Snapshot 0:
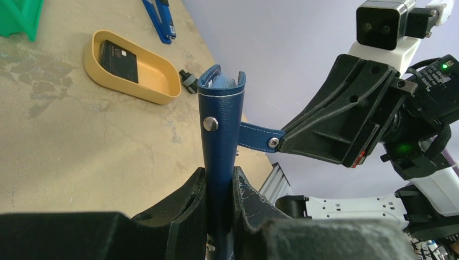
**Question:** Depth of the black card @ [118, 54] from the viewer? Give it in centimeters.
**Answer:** 43.9 cm

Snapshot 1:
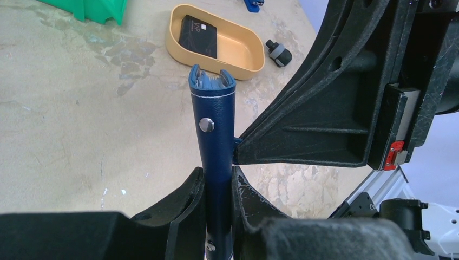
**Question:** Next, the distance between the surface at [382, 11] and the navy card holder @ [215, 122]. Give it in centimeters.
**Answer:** 9.2 cm

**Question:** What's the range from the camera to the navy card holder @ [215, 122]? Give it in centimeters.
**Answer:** 9.8 cm

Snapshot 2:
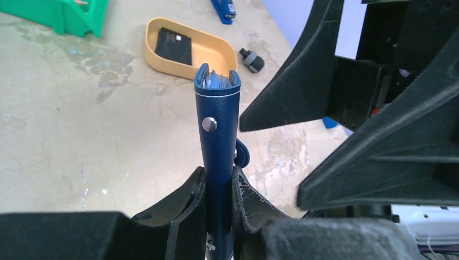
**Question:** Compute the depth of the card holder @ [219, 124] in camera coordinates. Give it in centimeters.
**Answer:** 9.9 cm

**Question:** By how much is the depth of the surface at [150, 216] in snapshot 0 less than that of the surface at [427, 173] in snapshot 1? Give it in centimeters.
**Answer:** 54.7 cm

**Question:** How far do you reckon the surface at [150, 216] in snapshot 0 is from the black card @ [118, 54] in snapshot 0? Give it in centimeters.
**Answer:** 45.0 cm

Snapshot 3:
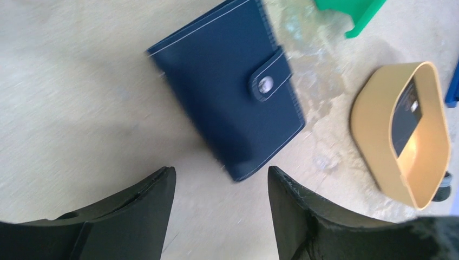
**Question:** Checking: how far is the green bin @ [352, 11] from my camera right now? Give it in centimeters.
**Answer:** 17.0 cm

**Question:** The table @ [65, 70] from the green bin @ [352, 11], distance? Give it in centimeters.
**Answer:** 19.0 cm

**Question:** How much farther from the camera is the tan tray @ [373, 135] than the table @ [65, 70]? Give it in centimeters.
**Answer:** 10.7 cm

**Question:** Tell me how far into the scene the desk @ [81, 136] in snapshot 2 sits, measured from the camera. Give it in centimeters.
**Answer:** 33.4 cm

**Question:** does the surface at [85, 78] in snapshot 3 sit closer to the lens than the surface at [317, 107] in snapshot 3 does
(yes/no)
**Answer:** yes

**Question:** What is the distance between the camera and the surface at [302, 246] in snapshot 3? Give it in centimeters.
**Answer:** 7.8 cm

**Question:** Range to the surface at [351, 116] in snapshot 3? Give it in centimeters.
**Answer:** 24.2 cm

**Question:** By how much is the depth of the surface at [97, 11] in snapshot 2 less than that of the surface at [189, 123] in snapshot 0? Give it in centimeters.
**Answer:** 18.9 cm

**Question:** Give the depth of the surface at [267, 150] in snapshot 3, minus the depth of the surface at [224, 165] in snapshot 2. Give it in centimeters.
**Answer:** 6.2 cm

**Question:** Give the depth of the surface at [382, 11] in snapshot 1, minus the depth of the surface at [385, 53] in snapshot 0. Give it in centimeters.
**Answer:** -11.9 cm

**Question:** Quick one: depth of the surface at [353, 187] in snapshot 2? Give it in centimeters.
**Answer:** 10.3 cm

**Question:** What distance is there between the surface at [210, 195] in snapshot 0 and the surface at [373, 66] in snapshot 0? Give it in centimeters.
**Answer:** 19.0 cm

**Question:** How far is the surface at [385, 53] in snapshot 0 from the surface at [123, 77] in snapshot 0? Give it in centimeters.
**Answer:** 40.5 cm

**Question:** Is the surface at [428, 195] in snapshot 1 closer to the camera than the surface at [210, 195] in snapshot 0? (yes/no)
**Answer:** no

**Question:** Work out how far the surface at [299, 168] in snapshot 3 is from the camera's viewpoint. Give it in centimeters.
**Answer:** 22.0 cm

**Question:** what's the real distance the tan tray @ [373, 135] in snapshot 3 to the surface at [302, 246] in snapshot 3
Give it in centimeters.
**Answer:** 18.6 cm

